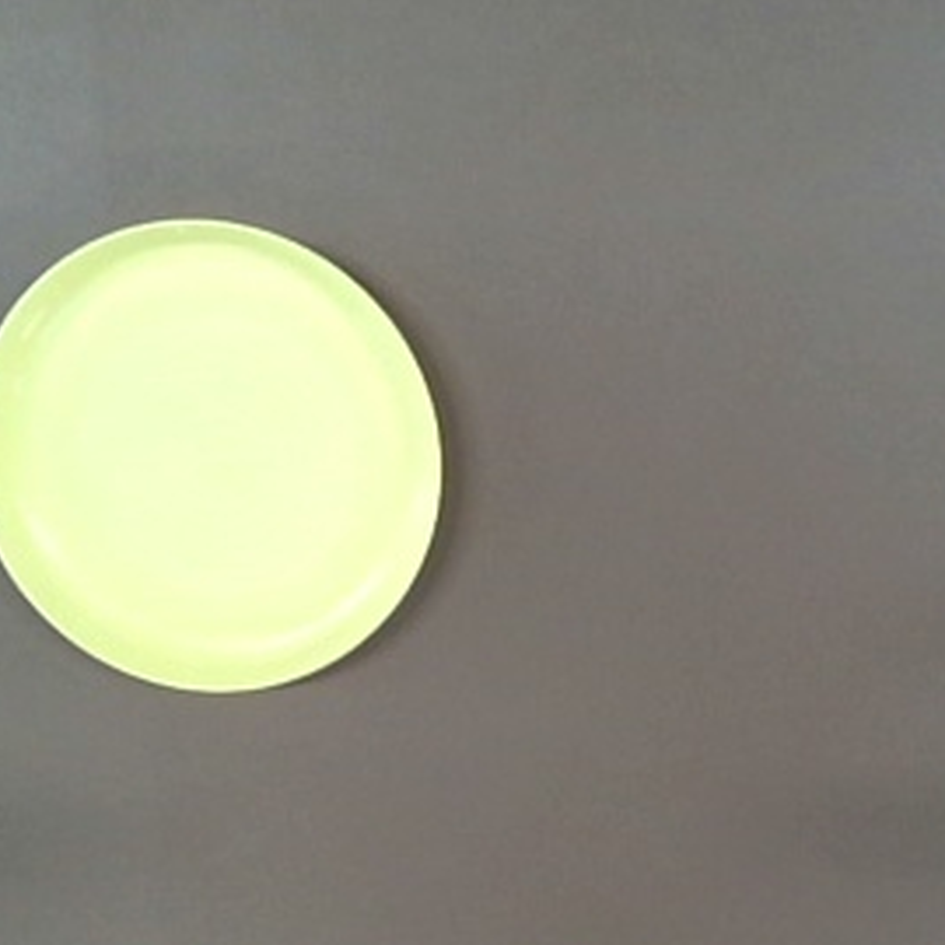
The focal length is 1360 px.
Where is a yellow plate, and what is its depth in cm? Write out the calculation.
Location: (204, 442)
Endpoints: (204, 222), (204, 687)
Size in pixels = 687 − 222 = 465 px
Physical size ≈ 18.5 cm
Depth = focal length × physical size / size in pixels = 1360 × 18.5 / 465 = 54.1 cm
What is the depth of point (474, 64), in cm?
50.9
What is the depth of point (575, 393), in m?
0.541
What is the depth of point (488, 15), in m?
0.504
